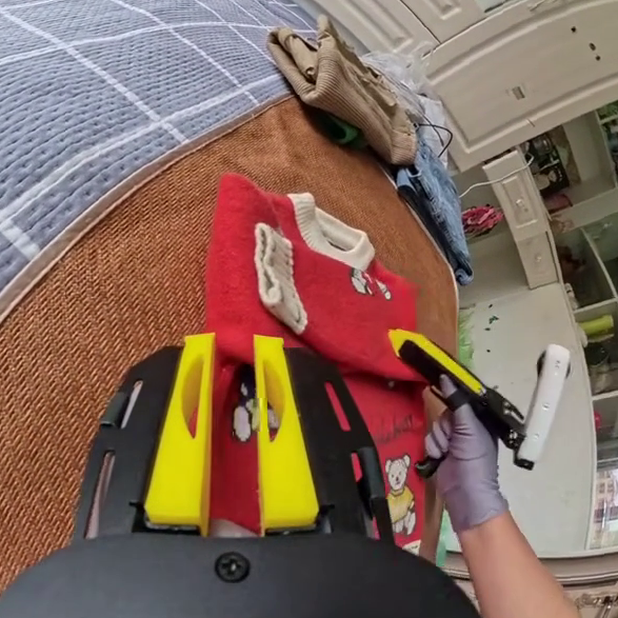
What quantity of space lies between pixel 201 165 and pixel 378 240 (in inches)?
22.30

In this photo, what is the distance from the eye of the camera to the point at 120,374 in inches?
11.09

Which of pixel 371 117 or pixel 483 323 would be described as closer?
pixel 371 117

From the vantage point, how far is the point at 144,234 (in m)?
0.36

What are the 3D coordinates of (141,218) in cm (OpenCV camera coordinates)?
(-22.6, -13.4, 36.1)

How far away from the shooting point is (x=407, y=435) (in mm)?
683

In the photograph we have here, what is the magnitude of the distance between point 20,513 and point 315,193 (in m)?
0.80

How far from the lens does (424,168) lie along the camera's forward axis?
4.129 feet

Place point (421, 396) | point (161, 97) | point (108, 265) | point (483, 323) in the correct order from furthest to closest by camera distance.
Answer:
1. point (483, 323)
2. point (421, 396)
3. point (161, 97)
4. point (108, 265)

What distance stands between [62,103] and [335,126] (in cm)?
79.4

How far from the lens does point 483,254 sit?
356.2 cm

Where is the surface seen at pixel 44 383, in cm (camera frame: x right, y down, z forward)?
(-26.6, 7.3, 21.5)

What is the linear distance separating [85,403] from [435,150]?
2067 mm

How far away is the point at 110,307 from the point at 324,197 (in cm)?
59.5

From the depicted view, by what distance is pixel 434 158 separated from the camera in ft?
4.83

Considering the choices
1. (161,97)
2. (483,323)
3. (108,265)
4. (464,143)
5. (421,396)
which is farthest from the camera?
(483,323)

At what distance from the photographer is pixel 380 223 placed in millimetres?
942

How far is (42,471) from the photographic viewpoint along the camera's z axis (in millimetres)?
183

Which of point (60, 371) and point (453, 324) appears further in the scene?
point (453, 324)

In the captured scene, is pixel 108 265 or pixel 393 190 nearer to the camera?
pixel 108 265

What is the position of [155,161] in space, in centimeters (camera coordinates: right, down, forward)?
(-23.2, -24.6, 40.5)

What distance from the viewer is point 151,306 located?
1.100 ft

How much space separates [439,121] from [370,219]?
1.50m
